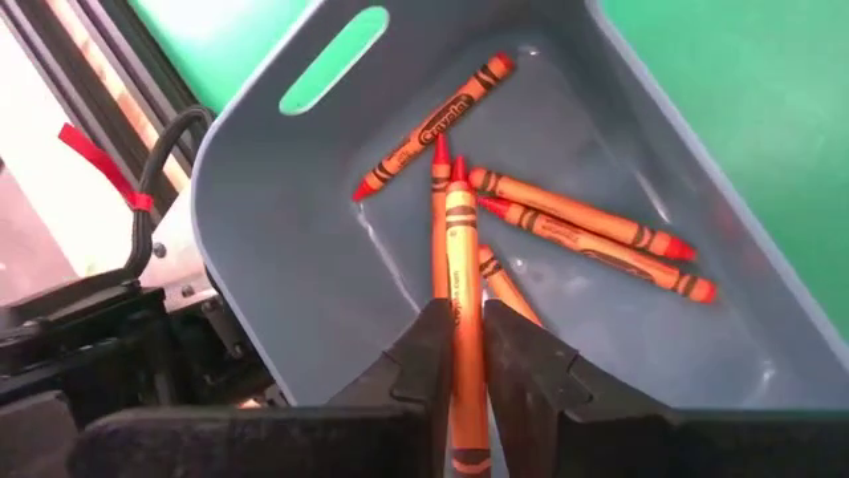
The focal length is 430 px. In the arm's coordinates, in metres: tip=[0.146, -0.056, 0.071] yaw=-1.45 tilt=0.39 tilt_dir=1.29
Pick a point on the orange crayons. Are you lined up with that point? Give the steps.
Orange crayons: at (587, 222)
Spot straight below the gripper: (520, 251)
Offset right in the picture ≈ 0.026 m
Offset up in the picture ≈ 0.015 m
Picture right, in the arm's axes = (cos(yaw), sin(yaw)) = (cos(-1.45), sin(-1.45)) = (0.121, -0.993)
Picture up, in the arm's axes = (-sin(yaw), cos(yaw)) = (0.993, 0.121)
Move = offset right × picture right + offset up × picture up = 0.026 × (0.121, -0.993) + 0.015 × (0.993, 0.121) = (0.018, -0.024) m
Goal = tip + move = (0.146, -0.056) + (0.018, -0.024) = (0.164, -0.080) m
Distance to move = √(0.018² + (-0.024)²) = 0.030 m
Lined up (within 0.02 m)? 0.030 ≥ 0.02, so no
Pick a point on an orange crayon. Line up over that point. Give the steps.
Orange crayon: at (458, 271)
Spot straight below the gripper: (520, 251)
Offset right in the picture ≈ -0.002 m
Offset up in the picture ≈ 0.013 m, after correcting for the viewing angle (in raw pixels, the point is below the landing spot)
Picture right, in the arm's axes = (cos(yaw), sin(yaw)) = (cos(-1.45), sin(-1.45)) = (0.121, -0.993)
Picture up, in the arm's axes = (-sin(yaw), cos(yaw)) = (0.993, 0.121)
Move = offset right × picture right + offset up × picture up = -0.002 × (0.121, -0.993) + 0.013 × (0.993, 0.121) = (0.013, 0.004) m
Goal = tip + move = (0.146, -0.056) + (0.013, 0.004) = (0.159, -0.052) m
Distance to move = √(0.013² + 0.004²) = 0.014 m
Lined up to begin with (within 0.02 m)? 0.014 < 0.02, so yes
